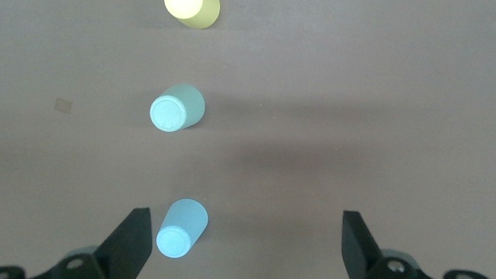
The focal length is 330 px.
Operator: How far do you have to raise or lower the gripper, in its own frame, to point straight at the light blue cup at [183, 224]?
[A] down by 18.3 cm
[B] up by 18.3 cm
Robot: [A] down by 18.3 cm
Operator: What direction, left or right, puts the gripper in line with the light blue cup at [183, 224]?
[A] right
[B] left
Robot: [B] left
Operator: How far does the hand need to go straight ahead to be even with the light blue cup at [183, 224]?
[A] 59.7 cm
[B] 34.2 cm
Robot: [B] 34.2 cm
